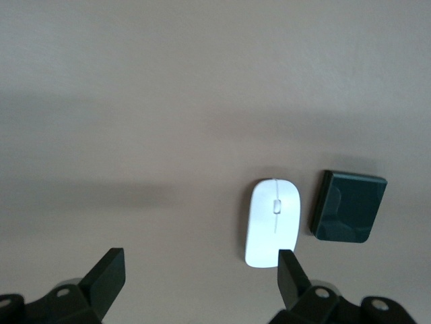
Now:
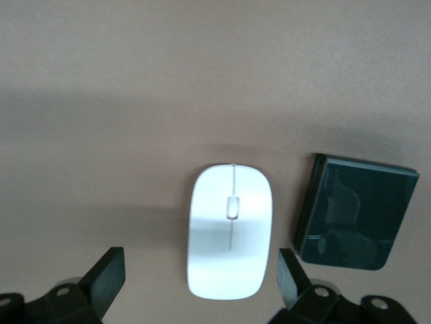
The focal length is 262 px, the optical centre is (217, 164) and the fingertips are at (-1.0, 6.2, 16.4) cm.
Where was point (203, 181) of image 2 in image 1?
[257, 192]
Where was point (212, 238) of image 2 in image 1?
[264, 226]
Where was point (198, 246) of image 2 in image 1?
[254, 232]
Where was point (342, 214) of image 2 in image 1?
[341, 209]
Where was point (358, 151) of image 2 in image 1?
[350, 168]
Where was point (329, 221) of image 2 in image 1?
[333, 213]
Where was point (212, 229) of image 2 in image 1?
[264, 221]
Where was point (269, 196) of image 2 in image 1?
[298, 199]
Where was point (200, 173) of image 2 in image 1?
[254, 186]
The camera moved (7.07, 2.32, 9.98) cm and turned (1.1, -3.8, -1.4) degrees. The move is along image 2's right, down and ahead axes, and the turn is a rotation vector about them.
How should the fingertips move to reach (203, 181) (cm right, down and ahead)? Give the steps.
Match in image 1: (257, 192)
Lens distortion: small
Without the rotation = (257, 192) rotated by (-1.1, 3.8, 1.4) degrees = (274, 199)
Disparity in x = 274 − 203 = 71 px
Pixels from centre = 274 − 217 = 57 px
Depth = (focal length × move right − pixels from centre × move ahead) / disparity = (262 × 7.07 − 57 × 9.98) / 71 = (1852.34 − 568.86) / 71 = 1283.48 / 71 = 18.1 cm
Right of the camera = (x − centre x) × depth / focal length = (203 − 217) × 18.1 / 262 = -1.0 cm
Down from the camera = (y − centre y) × depth / focal length = (181 − 164) × 18.1 / 262 = 1.2 cm
From the fingertips = (right, down, depth) − fingertips = (-1.0, 1.2, 18.1) − (-1.0, 6.2, 16.4) = (0.0, -5.0, 1.7) cm
Between the fingers? no
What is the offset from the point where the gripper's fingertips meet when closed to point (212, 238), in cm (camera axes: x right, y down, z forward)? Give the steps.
Match in image 1: (264, 226)
Lens distortion: small
Without the rotation = (264, 226) rotated by (-1.1, 3.8, 1.4) degrees = (281, 234)
Disparity in x = 281 − 212 = 69 px
Pixels from centre = 281 − 217 = 64 px
Depth = (focal length × move right − pixels from centre × move ahead) / disparity = (262 × 7.07 − 64 × 9.98) / 69 = (1852.34 − 638.72) / 69 = 1213.62 / 69 = 17.6 cm
Right of the camera = (x − centre x) × depth / focal length = (212 − 217) × 17.6 / 262 = -0.3 cm
Down from the camera = (y − centre y) × depth / focal length = (238 − 164) × 17.6 / 262 = 5.0 cm
From the fingertips = (right, down, depth) − fingertips = (-0.3, 5.0, 17.6) − (-1.0, 6.2, 16.4) = (0.7, -1.2, 1.2) cm
Between the fingers? maybe
